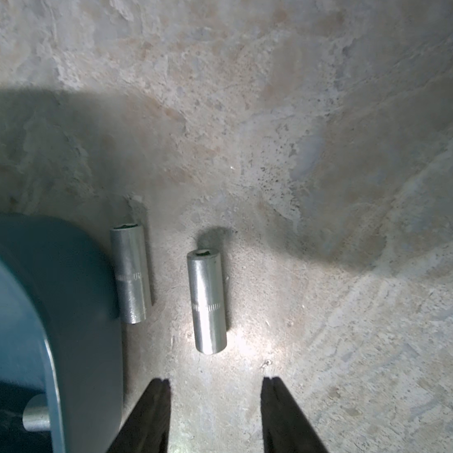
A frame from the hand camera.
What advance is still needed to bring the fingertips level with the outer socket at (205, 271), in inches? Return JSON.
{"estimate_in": 1.8}
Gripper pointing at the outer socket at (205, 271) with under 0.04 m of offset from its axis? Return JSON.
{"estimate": true}
